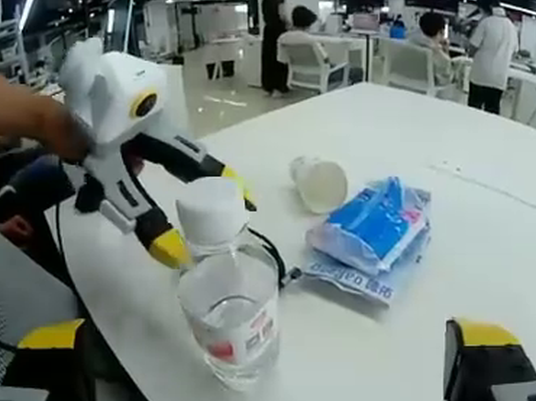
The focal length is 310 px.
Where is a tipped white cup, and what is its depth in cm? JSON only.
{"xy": [317, 183], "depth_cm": 39.7}
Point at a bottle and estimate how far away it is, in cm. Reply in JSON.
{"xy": [228, 306], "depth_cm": 15.6}
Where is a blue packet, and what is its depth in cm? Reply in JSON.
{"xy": [377, 226], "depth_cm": 32.2}
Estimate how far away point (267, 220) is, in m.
0.410
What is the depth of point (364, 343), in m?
0.242
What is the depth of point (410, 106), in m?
0.855
